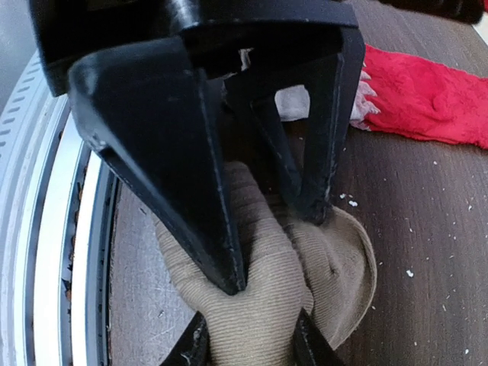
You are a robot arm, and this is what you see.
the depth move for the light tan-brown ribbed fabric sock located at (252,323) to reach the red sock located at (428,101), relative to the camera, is farther
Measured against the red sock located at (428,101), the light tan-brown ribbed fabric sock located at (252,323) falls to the left in the image.
